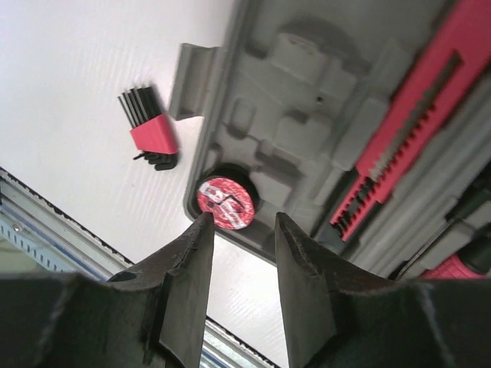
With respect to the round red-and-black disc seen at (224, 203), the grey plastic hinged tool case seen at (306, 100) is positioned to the right in the frame.
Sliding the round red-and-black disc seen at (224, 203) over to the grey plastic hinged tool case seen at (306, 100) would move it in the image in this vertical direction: up.
